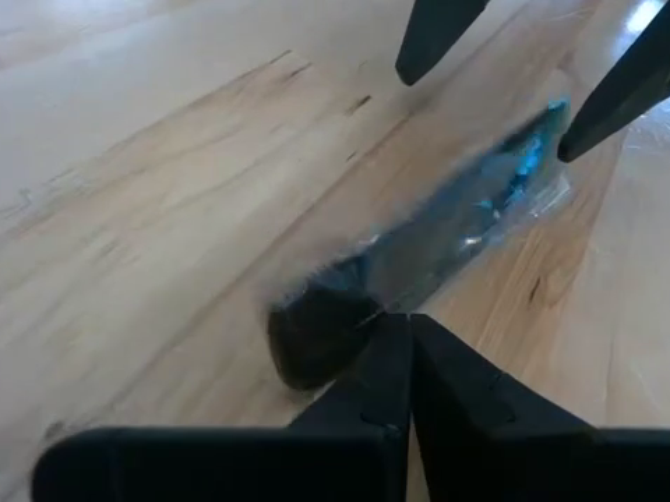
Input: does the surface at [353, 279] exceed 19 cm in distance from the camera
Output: no
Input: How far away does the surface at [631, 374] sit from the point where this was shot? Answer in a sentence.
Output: Judging by eye, the surface at [631, 374] is 11.7 cm from the camera.
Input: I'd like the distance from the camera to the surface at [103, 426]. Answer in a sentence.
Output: The distance from the camera to the surface at [103, 426] is 9.0 cm.
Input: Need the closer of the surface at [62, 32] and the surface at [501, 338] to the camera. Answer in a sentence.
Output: Of the surface at [501, 338] and the surface at [62, 32], the one nearer the lens is the surface at [501, 338].
